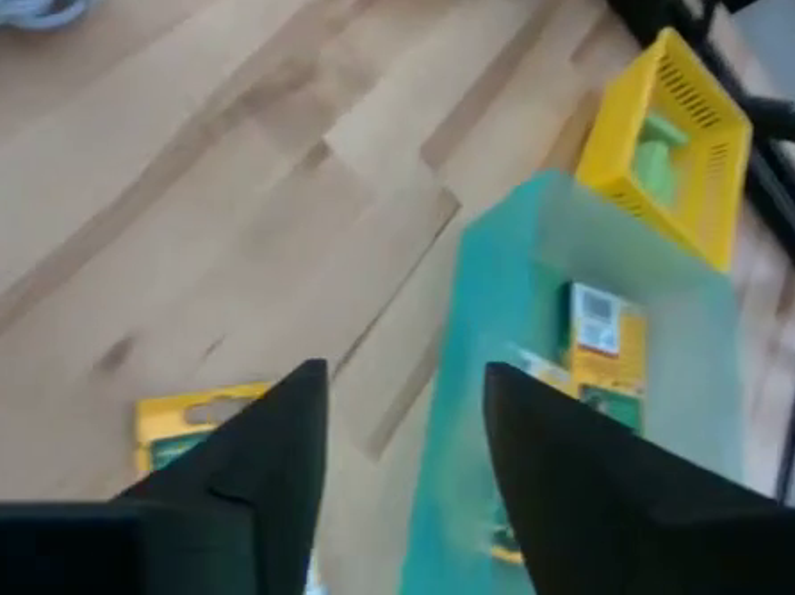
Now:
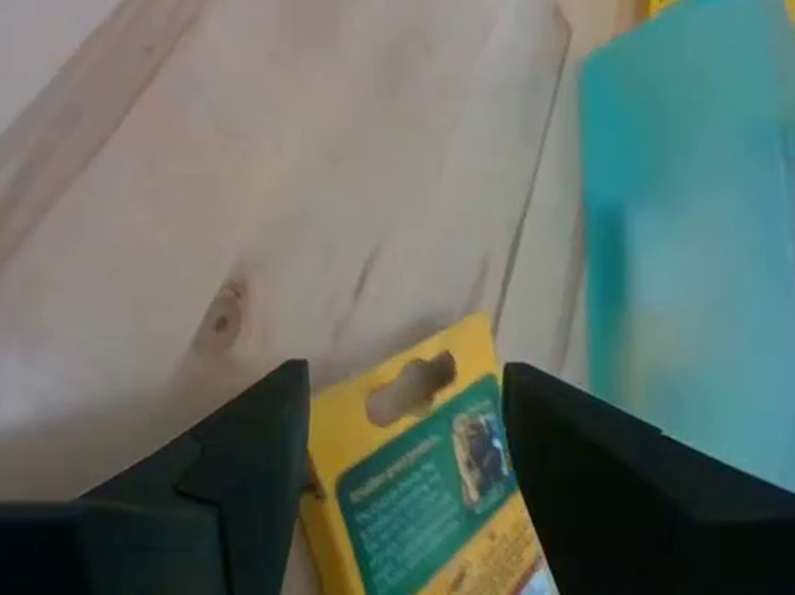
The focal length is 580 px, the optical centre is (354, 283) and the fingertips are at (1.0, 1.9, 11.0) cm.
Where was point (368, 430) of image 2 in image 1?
[179, 424]
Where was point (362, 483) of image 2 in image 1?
[169, 447]
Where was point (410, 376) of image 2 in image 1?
[221, 405]
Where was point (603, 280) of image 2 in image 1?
[448, 380]
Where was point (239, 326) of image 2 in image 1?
[120, 365]
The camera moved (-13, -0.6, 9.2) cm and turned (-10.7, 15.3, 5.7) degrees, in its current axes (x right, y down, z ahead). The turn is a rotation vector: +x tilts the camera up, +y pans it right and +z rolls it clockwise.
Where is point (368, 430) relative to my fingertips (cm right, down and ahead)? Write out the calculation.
Same point in image 1: (179, 424)
Lens distortion: small
With the camera's turn undone = (179, 424) rotated by (10.7, -15.3, -5.7) degrees = (11, 349)
Parallax in x = 11 - 368 = -357 px
Pixels from centre = 11 - 354 = -343 px
Depth = (focal length * move right - pixels from centre * move ahead) / parallax = (580 * (-13) - (-343) * 9.2) / (-357) = (-7540 - (-3155.6)) / (-357) = -4384.4 / (-357) = 12.3 cm
Right of the camera = (x - centre x) * depth / focal length = (368 - 354) * 12.3 / 580 = 0.3 cm
Down from the camera = (y - centre y) * depth / focal length = (430 - 283) * 12.3 / 580 = 3.1 cm
Offset = (right, down, depth) - fingertips = (0.3, 3.1, 12.3) - (1.0, 1.9, 11.0) = (-0.7, 1.2, 1.3) cm
Between the fingers? maybe
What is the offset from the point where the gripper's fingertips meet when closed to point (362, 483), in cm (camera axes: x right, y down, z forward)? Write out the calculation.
Same point in image 1: (169, 447)
Lens distortion: small
With the camera's turn undone = (169, 447) rotated by (10.7, -15.3, -5.7) degrees = (4, 374)
Parallax in x = 4 - 362 = -358 px
Pixels from centre = 4 - 354 = -350 px
Depth = (focal length * move right - pixels from centre * move ahead) / parallax = (580 * (-13) - (-350) * 9.2) / (-358) = (-7540 - (-3220)) / (-358) = -4320 / (-358) = 12.1 cm
Right of the camera = (x - centre x) * depth / focal length = (362 - 354) * 12.1 / 580 = 0.2 cm
Down from the camera = (y - centre y) * depth / focal length = (483 - 283) * 12.1 / 580 = 4.2 cm
Offset = (right, down, depth) - fingertips = (0.2, 4.2, 12.1) - (1.0, 1.9, 11.0) = (-0.8, 2.3, 1.1) cm
Between the fingers? no
